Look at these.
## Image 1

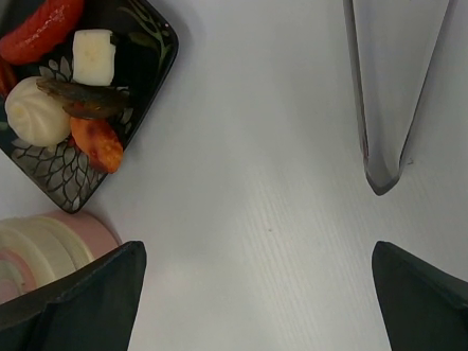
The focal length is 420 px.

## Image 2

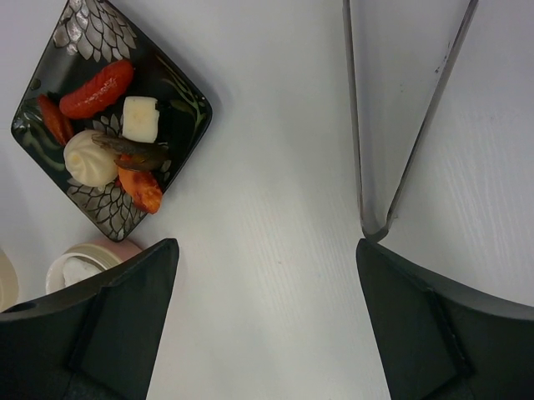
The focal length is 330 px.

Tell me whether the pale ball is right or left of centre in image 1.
left
